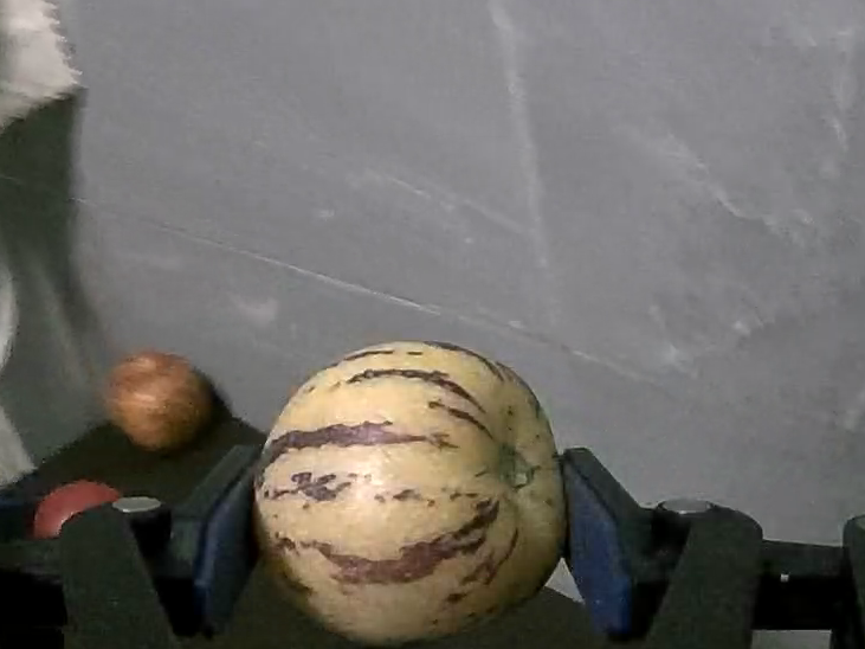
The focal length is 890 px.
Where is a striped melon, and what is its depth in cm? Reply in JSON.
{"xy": [412, 506], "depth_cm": 11.1}
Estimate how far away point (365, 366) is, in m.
0.129
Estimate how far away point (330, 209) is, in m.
0.384
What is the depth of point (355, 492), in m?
0.113
